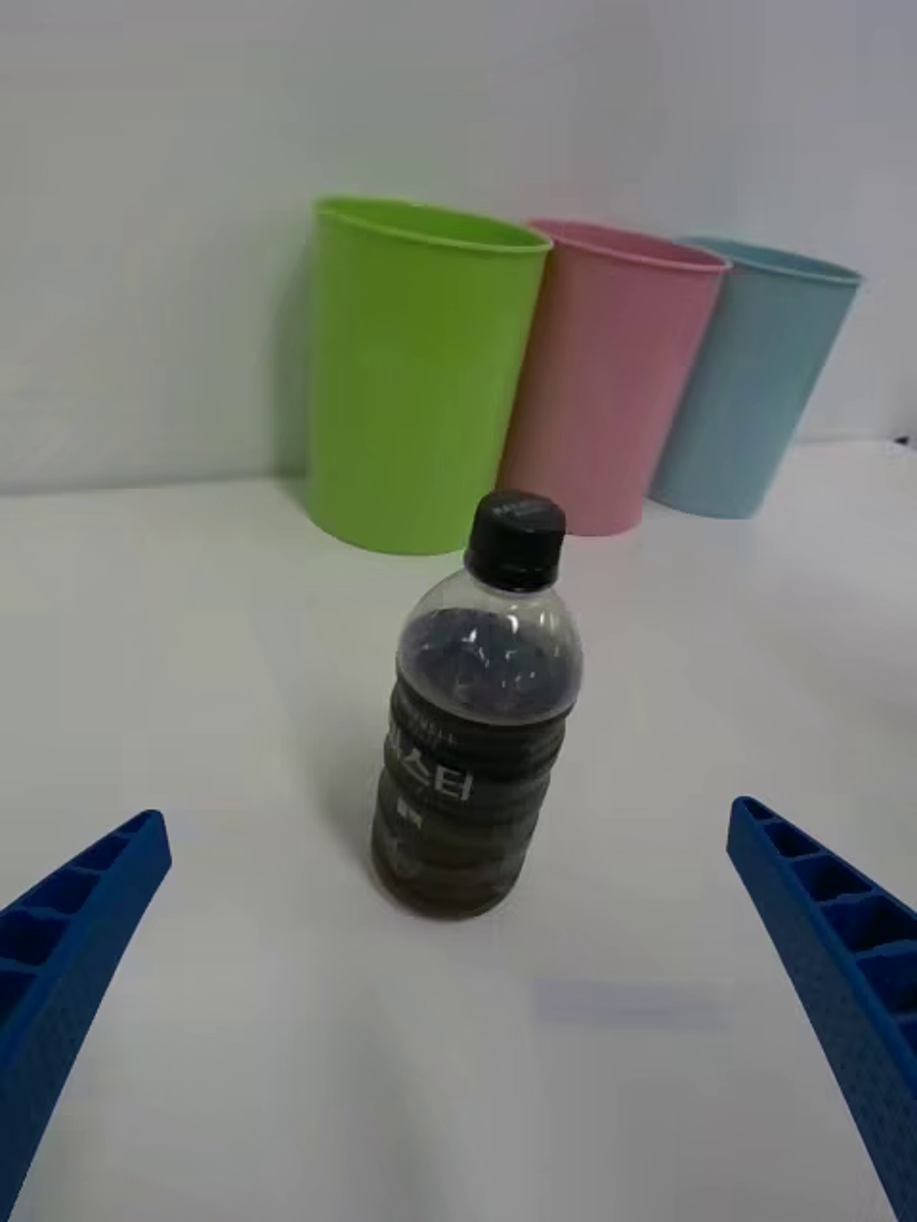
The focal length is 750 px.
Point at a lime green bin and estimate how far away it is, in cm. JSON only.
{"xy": [419, 350], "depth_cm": 48.8}
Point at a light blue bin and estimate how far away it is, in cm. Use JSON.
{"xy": [768, 333], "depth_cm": 62.3}
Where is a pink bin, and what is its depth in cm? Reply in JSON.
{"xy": [612, 340], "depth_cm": 55.5}
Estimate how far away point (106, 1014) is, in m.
0.267
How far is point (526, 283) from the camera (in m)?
0.487
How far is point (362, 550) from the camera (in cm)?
57.4
